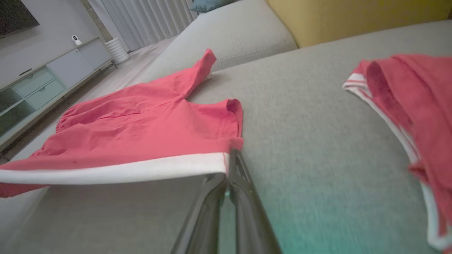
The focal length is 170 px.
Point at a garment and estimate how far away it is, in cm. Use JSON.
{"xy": [137, 135], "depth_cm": 20.8}
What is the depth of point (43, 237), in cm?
17.3
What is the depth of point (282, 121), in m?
0.17
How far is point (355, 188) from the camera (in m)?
0.12
